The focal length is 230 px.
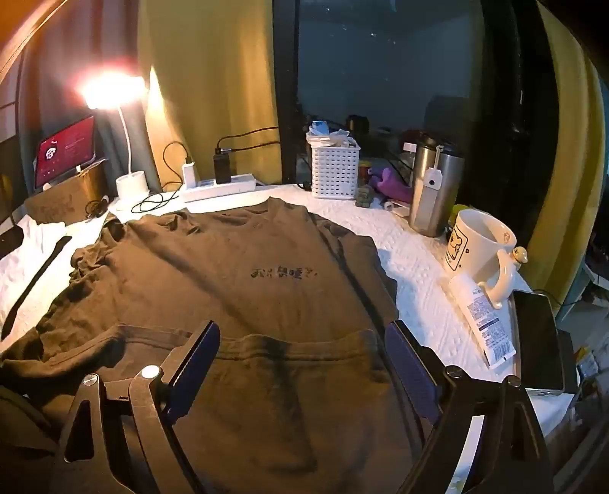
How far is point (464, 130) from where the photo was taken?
65.4 cm

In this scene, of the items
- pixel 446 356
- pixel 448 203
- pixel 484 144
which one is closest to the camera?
pixel 446 356

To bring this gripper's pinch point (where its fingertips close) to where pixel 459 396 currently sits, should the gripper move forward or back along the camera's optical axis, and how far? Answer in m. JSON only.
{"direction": "back", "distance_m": 0.075}

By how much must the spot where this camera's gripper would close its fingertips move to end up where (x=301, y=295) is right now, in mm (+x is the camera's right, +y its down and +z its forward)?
(-3, 1, 127)

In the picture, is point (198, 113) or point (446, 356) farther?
point (198, 113)

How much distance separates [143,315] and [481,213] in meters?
0.477

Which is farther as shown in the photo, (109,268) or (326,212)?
(326,212)

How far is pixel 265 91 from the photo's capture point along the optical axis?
1.265 feet

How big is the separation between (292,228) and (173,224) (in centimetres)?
21.2

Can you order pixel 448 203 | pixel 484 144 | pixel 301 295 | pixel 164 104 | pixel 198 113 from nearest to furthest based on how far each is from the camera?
pixel 301 295, pixel 448 203, pixel 164 104, pixel 198 113, pixel 484 144

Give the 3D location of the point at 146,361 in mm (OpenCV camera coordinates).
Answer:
(-152, 98, 176)

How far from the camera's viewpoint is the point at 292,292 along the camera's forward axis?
10.25 inches

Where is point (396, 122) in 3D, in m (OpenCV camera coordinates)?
(0.291, -0.429, 0.597)

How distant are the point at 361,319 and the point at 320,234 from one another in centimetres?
14.3

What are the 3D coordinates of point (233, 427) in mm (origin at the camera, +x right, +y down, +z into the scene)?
(-53, 127, 140)

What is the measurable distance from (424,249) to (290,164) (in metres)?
0.364

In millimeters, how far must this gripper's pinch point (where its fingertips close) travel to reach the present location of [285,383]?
78

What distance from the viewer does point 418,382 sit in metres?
0.072

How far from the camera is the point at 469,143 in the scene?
68.0cm

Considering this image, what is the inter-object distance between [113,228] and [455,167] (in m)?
0.575

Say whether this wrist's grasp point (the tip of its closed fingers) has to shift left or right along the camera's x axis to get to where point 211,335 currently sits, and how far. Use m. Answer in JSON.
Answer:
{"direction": "left", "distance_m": 0.044}

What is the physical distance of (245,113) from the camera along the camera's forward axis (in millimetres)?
441

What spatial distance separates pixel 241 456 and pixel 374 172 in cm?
55.4

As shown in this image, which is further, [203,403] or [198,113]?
[198,113]

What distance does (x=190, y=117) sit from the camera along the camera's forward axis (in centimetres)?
43.2

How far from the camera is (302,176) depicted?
555mm

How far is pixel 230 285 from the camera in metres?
0.269
